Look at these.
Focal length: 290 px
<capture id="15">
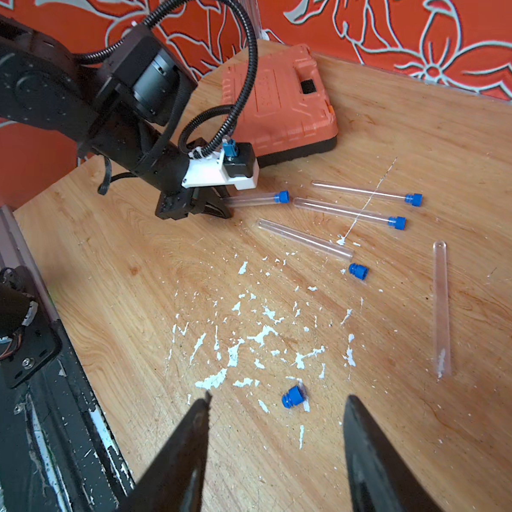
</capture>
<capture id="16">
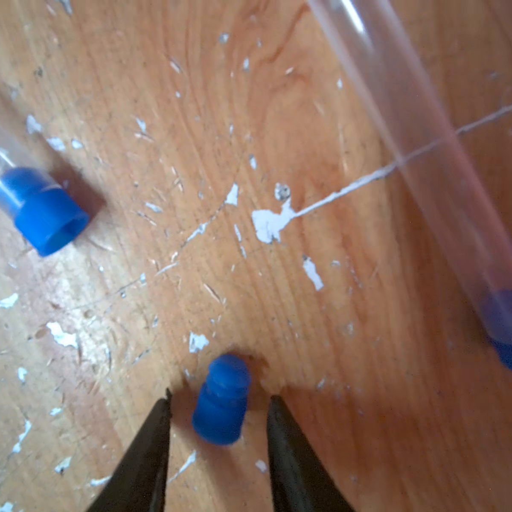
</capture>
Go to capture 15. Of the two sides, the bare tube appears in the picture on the right.
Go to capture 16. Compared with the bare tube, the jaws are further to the left in the image.
